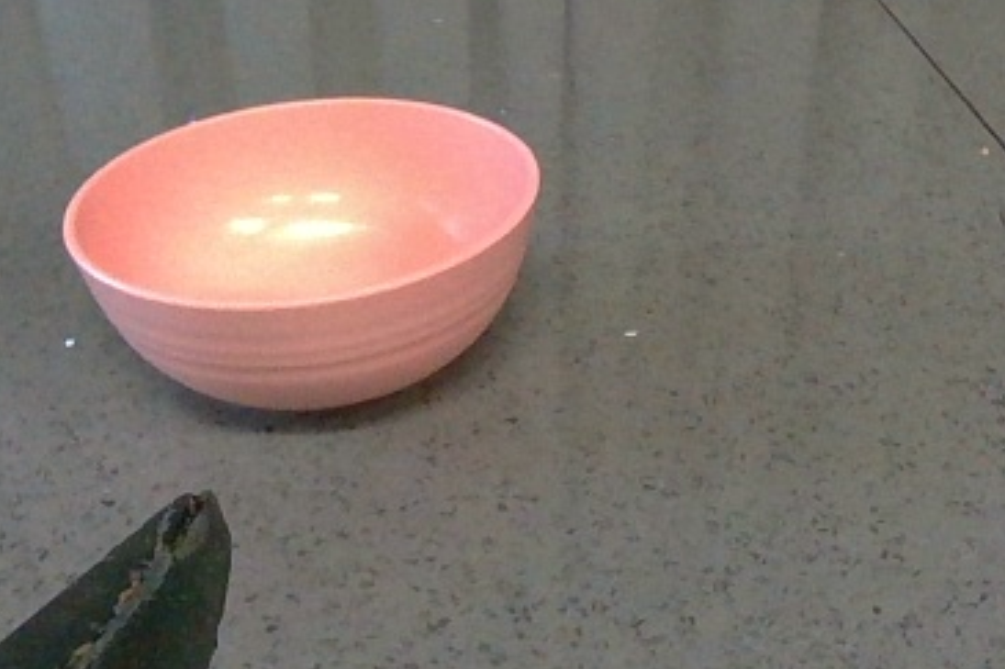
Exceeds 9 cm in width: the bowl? yep
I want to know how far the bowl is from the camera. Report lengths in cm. 39.5 cm
